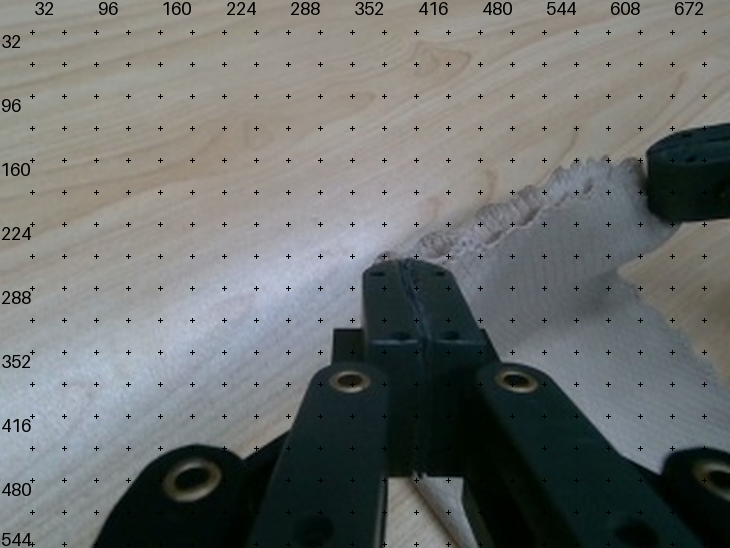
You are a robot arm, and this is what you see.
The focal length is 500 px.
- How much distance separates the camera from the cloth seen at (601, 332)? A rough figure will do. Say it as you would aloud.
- Seven inches
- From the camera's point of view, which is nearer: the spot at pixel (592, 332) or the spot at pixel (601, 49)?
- The spot at pixel (592, 332)
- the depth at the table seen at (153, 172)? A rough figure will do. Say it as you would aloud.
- Seven inches
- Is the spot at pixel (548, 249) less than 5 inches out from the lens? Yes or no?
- No
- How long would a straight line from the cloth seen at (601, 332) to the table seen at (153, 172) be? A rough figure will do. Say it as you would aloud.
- Seven inches
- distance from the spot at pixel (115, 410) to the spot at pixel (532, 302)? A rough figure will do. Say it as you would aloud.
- Five inches
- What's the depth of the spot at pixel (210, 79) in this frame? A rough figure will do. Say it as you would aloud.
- Eight inches
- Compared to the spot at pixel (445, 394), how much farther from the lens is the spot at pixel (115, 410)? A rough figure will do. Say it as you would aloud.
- Two inches
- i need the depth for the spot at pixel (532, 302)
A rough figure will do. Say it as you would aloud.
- Seven inches
